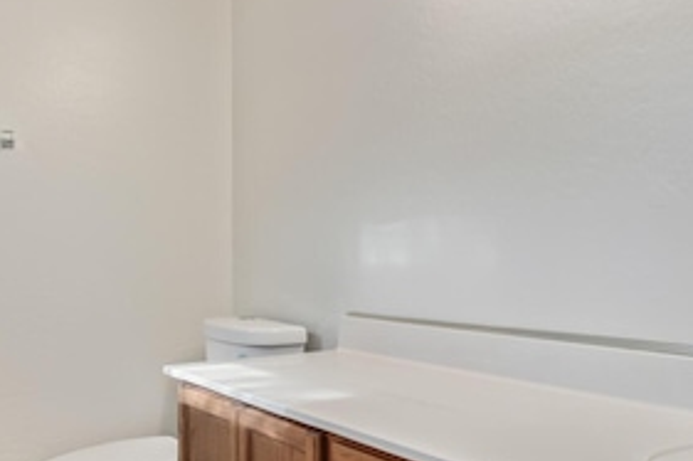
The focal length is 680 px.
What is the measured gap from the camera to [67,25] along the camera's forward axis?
2.50 m

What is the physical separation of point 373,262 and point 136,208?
106 centimetres

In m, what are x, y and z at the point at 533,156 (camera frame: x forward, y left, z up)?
(1.53, -0.44, 0.17)

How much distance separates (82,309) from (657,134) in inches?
78.9

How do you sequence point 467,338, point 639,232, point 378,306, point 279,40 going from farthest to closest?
point 279,40 → point 378,306 → point 467,338 → point 639,232

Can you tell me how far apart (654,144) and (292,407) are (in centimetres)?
88

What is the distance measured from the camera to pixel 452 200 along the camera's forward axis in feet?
5.72

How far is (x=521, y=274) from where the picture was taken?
1546 millimetres

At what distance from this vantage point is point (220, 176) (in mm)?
2801

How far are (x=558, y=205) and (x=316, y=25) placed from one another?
1.18m

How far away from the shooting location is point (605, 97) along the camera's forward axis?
1381 mm

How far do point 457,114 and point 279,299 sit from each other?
1.05 m

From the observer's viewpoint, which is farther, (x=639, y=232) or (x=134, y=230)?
(x=134, y=230)

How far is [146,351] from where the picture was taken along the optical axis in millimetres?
2608

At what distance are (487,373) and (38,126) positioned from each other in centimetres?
175

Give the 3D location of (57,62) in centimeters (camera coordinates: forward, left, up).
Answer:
(248, 98, 57)

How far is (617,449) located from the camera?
0.99 m

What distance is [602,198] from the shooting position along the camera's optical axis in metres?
1.38

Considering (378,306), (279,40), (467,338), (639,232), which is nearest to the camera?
(639,232)

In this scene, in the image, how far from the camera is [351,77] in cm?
212

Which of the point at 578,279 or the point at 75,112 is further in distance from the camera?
the point at 75,112

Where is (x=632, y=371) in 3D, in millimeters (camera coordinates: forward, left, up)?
(1269, -563, -275)
